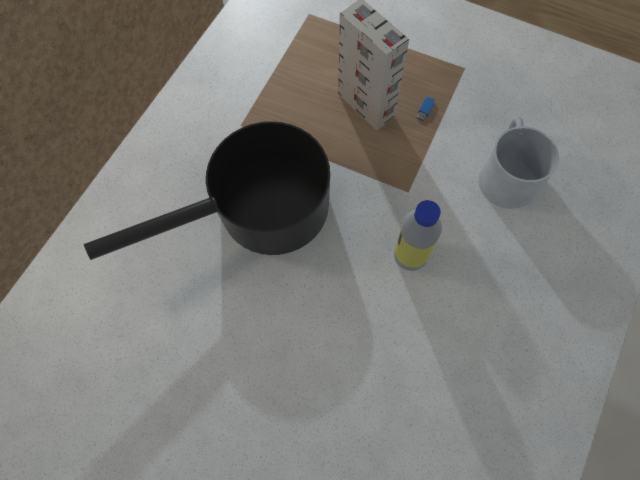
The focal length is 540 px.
**From this vantage point, how far off is the box at (370, 63)? (Unit: m)**
About 0.743 m.

**I want to know how far the pot at (252, 193) is from the box at (370, 63). (Unit: m)**
The distance is about 0.257 m.

**Taking depth into account, what's the distance between the spot at (461, 168) and the bottle at (418, 236)? (Unit: m)**
Best guess: 0.220 m.

**For the pot at (252, 193) and the bottle at (418, 236), whose distance to the camera is larger?**
The pot is deeper.

**how far away is the spot at (529, 301) from the camera in this shot
(Unit: m)**
Its depth is about 0.752 m.

**Compare the depth of the mug at (520, 161) and the spot at (150, 223). Which is farther?**
The mug at (520, 161) is further.

